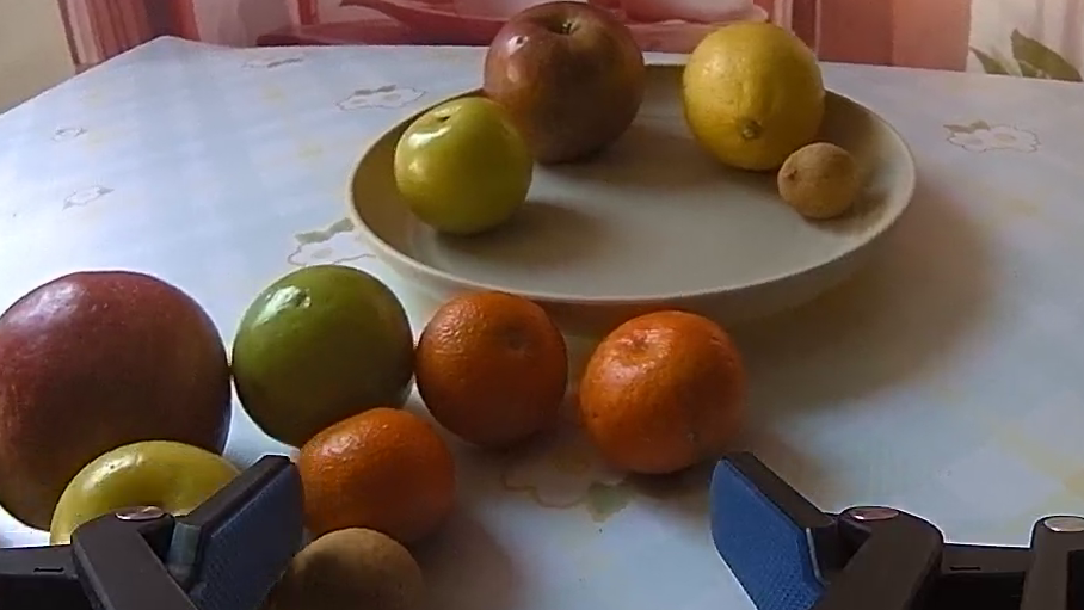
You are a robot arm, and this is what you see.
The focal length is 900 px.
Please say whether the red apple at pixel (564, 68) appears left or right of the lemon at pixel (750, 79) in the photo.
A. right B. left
B
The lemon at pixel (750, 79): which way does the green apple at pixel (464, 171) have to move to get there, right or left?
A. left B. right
B
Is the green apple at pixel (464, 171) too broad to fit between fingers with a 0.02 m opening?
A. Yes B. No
A
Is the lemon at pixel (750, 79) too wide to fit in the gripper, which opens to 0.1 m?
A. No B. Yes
A
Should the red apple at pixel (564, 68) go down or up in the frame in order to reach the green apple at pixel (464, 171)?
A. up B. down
B
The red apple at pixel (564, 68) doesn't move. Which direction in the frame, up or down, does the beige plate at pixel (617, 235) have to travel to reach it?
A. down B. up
B
